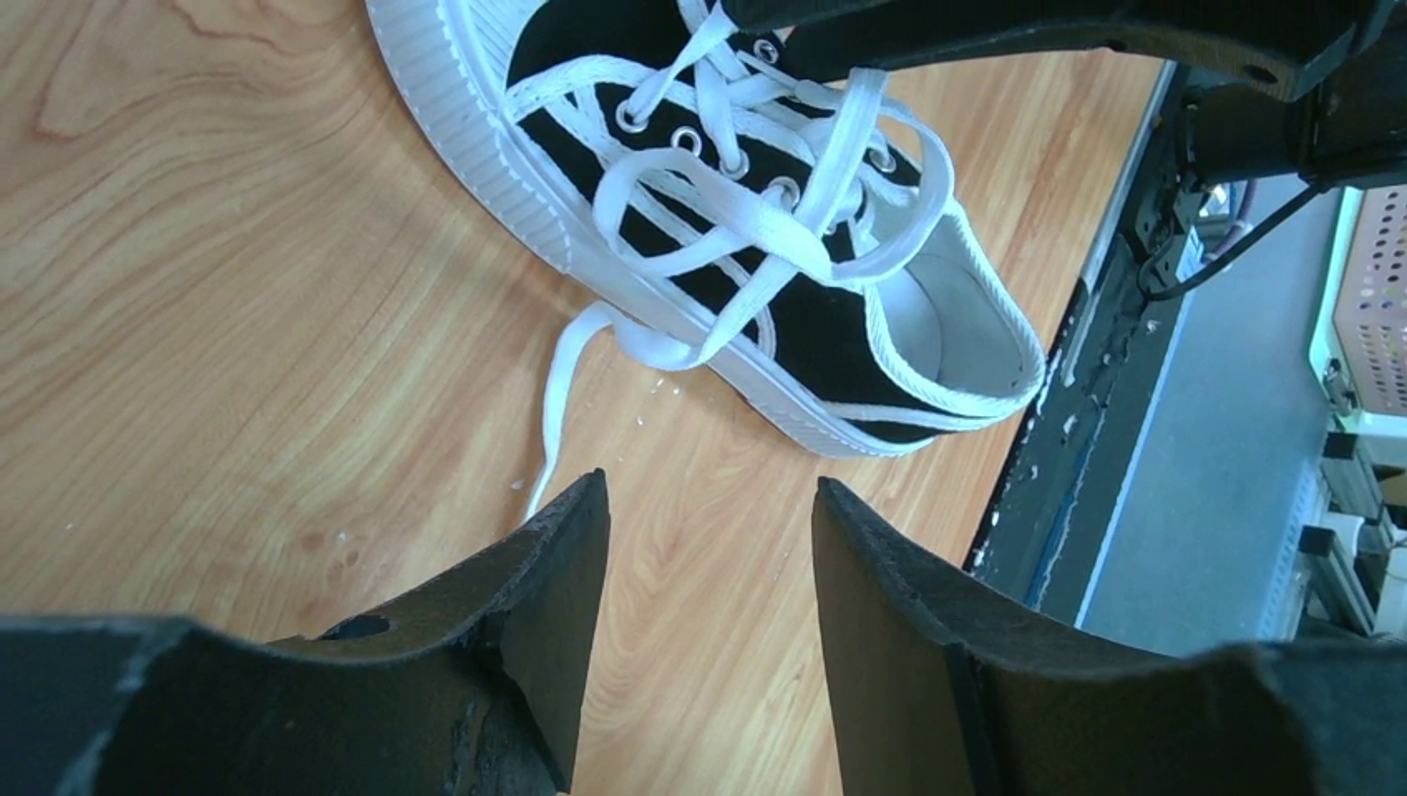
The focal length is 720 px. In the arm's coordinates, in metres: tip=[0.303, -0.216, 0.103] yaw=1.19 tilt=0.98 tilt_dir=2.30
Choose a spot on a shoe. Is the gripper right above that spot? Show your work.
Shoe: at (701, 181)
Spot straight below the gripper: (541, 444)
Offset right in the image ≈ 0.014 m
Offset up in the image ≈ 0.071 m
Image right, in the arm's axes = (cos(yaw), sin(yaw)) = (cos(1.19), sin(1.19)) = (0.372, 0.928)
Image up, in the arm's axes = (-sin(yaw), cos(yaw)) = (-0.928, 0.372)
Move = offset right * image right + offset up * image up = 0.014 * (0.372, 0.928) + 0.071 * (-0.928, 0.372) = (-0.061, 0.039) m
Goal = tip + move = (0.303, -0.216) + (-0.061, 0.039) = (0.242, -0.177) m
Length of the move = sqrt((-0.061)^2 + 0.039^2) = 0.072 m
Lined up (within 0.02 m)? 0.072 >= 0.02, so no
